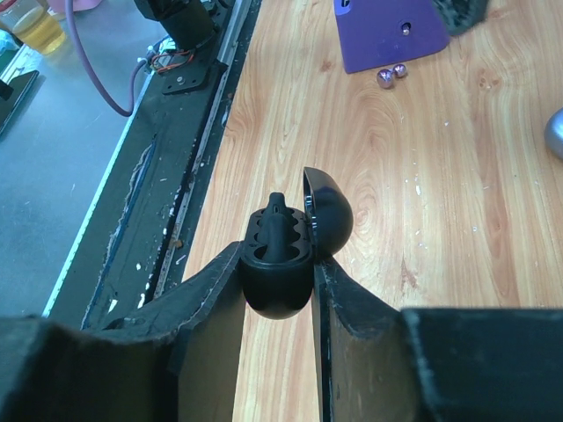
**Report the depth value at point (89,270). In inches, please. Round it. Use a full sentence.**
The estimated depth of point (89,270) from the camera is 16 in.

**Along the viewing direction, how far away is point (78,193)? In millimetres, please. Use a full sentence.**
The range from the camera to point (78,193) is 485 mm.

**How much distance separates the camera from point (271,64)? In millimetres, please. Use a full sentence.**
The distance between the lens and point (271,64) is 465 mm.

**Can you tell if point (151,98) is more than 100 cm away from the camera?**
no

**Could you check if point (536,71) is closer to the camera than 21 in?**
yes

